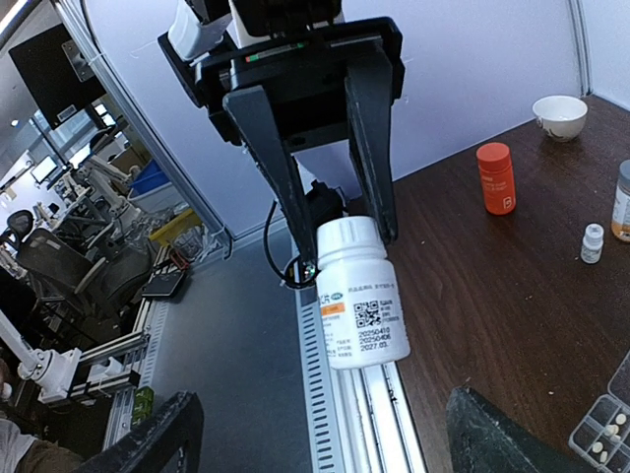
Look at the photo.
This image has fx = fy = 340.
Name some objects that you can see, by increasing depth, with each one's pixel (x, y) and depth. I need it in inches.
1. small white vial: [593, 239]; 12.9 in
2. red bottle: [494, 161]; 16.8 in
3. white bowl: [562, 117]; 20.8 in
4. blue plastic bin: [152, 177]; 33.7 in
5. yellow plastic bin: [167, 235]; 34.9 in
6. black office chair: [100, 289]; 61.6 in
7. black monitor: [47, 166]; 117.8 in

